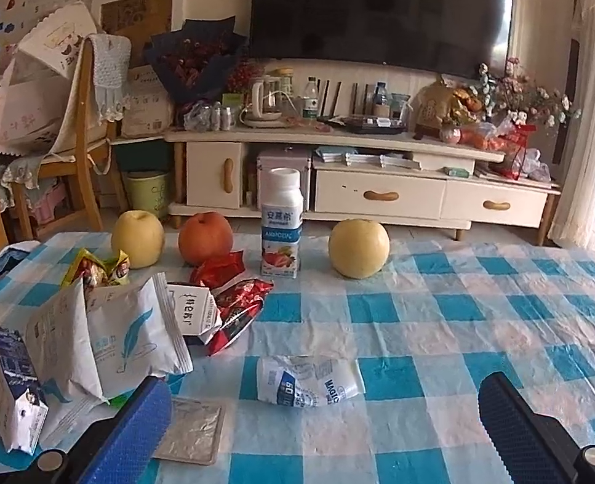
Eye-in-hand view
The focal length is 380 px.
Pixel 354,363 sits 33.7 centimetres from the camera.
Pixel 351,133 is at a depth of 151.9 centimetres.
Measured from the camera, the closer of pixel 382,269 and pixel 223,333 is pixel 223,333.
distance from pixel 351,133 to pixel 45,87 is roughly 130.8 centimetres
